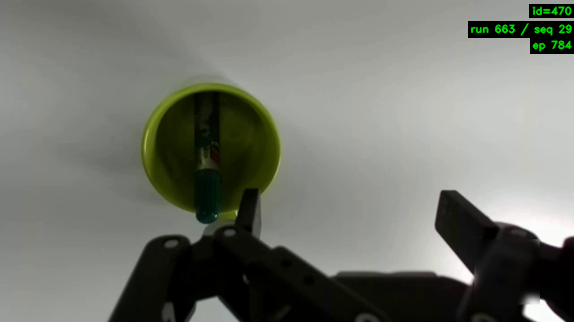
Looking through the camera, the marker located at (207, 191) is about 212 millimetres away.
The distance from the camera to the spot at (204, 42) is 270 millimetres.
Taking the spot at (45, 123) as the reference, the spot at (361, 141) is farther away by 69 millimetres.
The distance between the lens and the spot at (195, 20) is 263 millimetres.
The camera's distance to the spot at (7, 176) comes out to 269 millimetres.
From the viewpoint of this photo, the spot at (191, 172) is 271 millimetres away.
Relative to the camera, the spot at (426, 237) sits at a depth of 391 millimetres.
